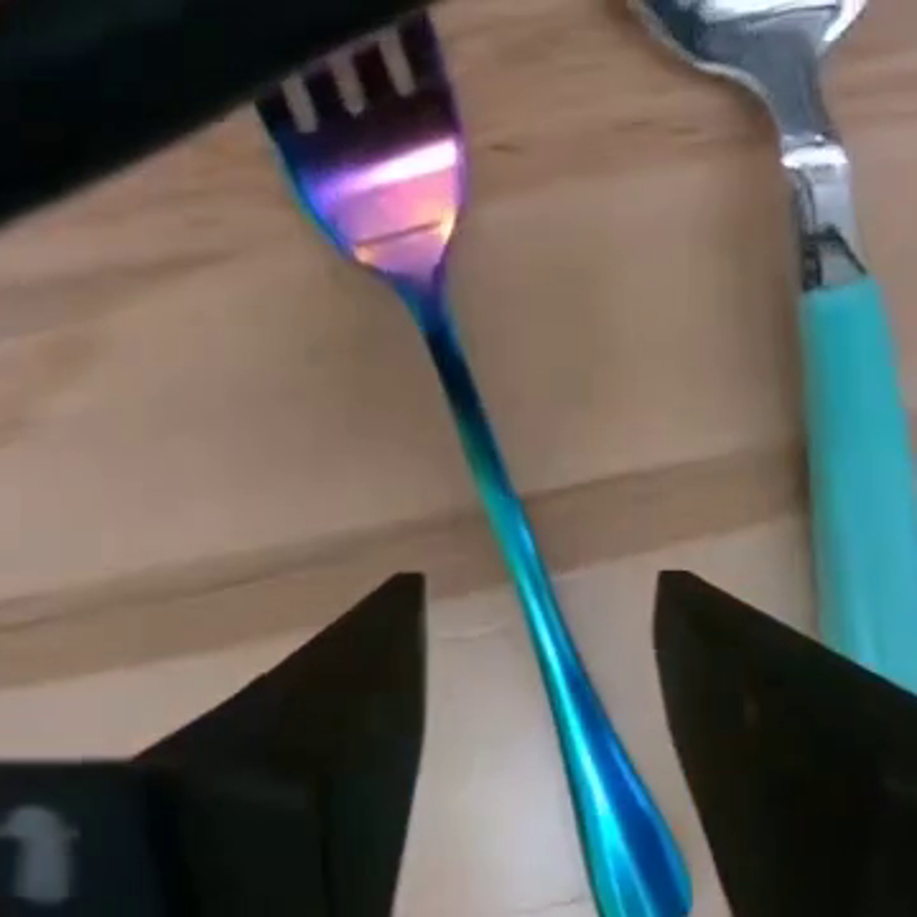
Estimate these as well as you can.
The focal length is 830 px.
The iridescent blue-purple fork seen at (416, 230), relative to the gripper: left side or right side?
The iridescent blue-purple fork seen at (416, 230)? left.
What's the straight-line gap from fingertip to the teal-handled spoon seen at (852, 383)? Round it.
It's 5 cm.
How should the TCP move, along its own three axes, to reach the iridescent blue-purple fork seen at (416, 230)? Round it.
Go 2 cm left, 5 cm up and 1 cm forward.
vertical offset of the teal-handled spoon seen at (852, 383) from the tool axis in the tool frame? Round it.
The up/down offset of the teal-handled spoon seen at (852, 383) from the tool axis, in the gripper frame, is 3 cm up.
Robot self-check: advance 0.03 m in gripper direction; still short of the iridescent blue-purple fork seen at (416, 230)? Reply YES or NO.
NO
